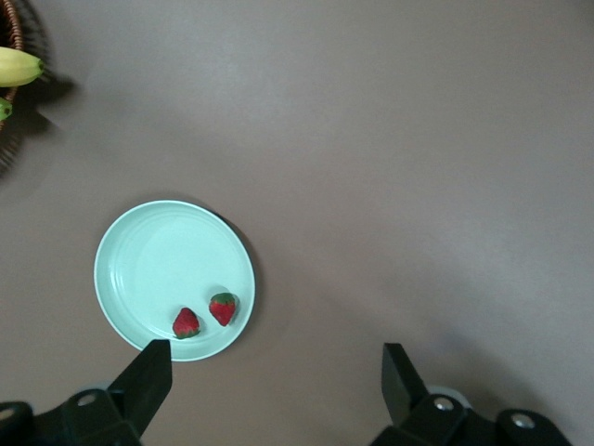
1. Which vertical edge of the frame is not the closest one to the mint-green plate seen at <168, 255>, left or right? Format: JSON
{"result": "right"}
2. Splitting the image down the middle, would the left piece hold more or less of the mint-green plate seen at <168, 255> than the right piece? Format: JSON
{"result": "more"}
